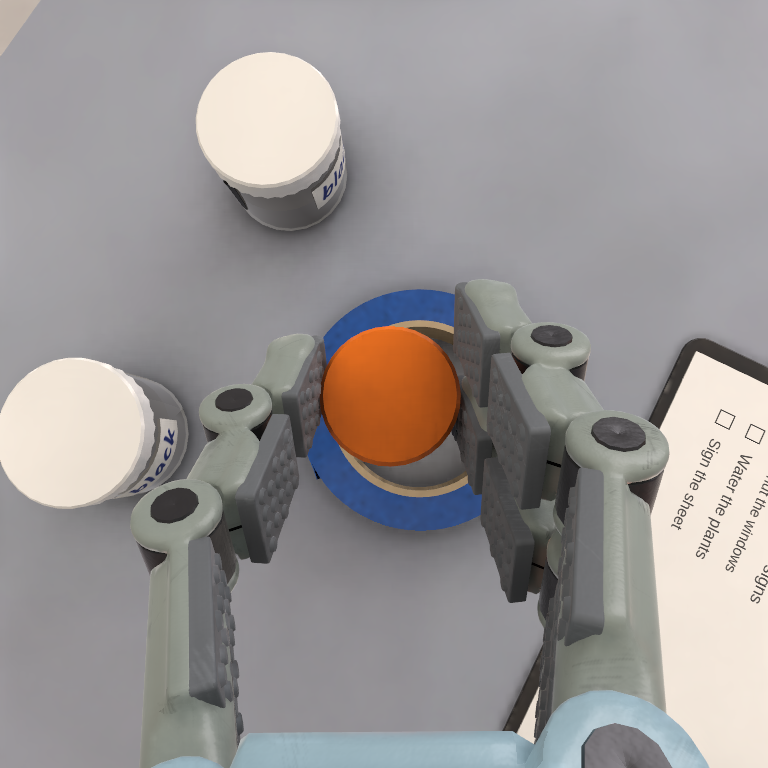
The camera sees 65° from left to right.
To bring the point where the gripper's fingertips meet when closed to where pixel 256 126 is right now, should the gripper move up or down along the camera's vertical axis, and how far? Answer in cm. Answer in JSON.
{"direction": "up", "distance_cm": 11.1}

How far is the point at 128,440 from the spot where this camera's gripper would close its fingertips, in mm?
150

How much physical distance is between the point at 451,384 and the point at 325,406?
0.100 ft

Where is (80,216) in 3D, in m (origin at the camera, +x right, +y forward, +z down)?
(-0.162, 0.321, -0.090)

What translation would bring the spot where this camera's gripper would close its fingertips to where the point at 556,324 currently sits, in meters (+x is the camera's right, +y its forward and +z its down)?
(0.033, -0.027, -0.011)

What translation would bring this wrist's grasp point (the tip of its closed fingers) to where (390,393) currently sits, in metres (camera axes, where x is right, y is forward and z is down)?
(0.000, -0.002, 0.003)

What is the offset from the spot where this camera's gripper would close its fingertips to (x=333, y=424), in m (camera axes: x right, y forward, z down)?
(-0.014, -0.003, 0.010)

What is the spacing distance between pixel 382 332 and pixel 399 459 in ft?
0.101

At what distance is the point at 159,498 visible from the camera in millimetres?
101

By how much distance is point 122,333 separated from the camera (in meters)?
0.313

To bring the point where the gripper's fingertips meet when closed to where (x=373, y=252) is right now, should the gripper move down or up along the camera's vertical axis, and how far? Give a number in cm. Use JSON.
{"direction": "up", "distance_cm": 6.8}

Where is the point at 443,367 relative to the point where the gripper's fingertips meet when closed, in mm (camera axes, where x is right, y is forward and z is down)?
(13, -2, -3)

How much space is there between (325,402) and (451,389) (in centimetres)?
3.0

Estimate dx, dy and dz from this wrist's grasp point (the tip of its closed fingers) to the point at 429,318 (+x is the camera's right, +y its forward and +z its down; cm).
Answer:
(2.0, 13.6, -3.0)

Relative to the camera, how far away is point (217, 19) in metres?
0.331

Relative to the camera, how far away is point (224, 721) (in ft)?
0.253

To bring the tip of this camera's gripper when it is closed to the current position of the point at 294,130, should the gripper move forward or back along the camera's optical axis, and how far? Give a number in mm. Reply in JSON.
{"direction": "forward", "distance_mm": 114}

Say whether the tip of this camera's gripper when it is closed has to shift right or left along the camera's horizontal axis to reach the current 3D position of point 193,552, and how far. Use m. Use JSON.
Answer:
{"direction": "left", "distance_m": 0.031}

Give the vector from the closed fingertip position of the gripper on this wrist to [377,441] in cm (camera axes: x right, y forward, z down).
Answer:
(-0.3, -0.4, 1.4)

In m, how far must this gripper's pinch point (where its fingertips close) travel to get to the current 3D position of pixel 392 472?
0.160
